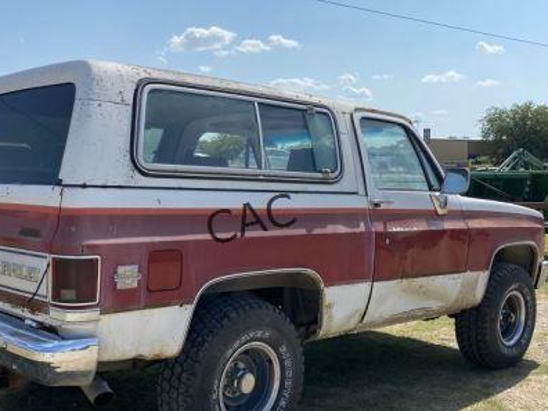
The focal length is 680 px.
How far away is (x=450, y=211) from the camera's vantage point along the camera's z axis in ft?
16.7

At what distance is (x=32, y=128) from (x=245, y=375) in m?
1.80

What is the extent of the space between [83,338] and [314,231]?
155 centimetres

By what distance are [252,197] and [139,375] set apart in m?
2.20

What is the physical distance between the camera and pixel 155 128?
3482mm

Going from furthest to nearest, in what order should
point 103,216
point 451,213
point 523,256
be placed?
1. point 523,256
2. point 451,213
3. point 103,216

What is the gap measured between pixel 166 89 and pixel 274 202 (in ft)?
2.86

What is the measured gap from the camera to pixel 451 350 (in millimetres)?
6370

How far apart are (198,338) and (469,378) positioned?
2909mm

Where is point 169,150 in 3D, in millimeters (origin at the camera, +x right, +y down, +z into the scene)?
(-541, -286, 3510)

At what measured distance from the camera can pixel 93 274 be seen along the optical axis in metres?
3.02

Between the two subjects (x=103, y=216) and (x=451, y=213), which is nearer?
(x=103, y=216)

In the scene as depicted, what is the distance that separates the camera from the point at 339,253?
417cm

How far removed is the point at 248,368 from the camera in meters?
3.86

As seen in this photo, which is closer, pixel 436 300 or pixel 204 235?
pixel 204 235

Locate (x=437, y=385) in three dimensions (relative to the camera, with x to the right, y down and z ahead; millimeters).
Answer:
(1269, 1395, 5296)

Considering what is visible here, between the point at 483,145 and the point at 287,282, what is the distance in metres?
79.3

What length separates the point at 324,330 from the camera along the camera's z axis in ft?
13.8

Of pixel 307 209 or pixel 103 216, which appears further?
pixel 307 209

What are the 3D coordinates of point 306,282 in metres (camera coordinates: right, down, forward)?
(0.19, 0.46, 4.07)

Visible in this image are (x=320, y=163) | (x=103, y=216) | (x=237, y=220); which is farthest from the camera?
(x=320, y=163)

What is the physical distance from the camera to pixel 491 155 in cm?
7443

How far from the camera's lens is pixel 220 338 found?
351 cm
